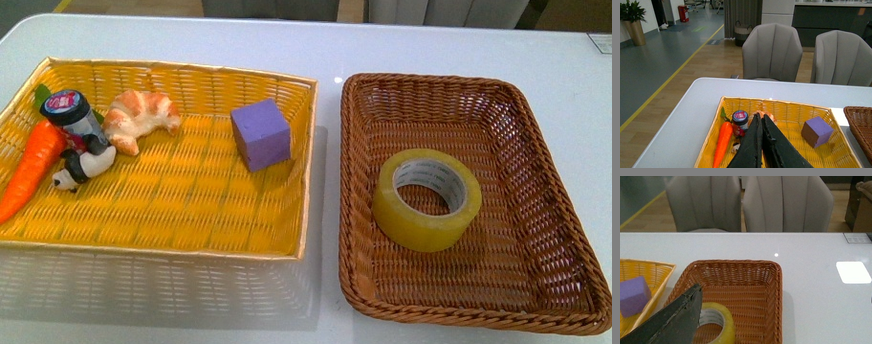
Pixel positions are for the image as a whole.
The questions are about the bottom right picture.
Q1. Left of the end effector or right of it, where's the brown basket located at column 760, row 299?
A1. For the brown basket located at column 760, row 299, it's left.

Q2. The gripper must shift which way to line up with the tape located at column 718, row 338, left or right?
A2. The tape located at column 718, row 338? left.

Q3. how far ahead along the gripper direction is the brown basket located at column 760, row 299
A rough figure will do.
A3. 30 centimetres more.

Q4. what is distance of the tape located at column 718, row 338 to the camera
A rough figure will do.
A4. Its depth is about 38 centimetres.

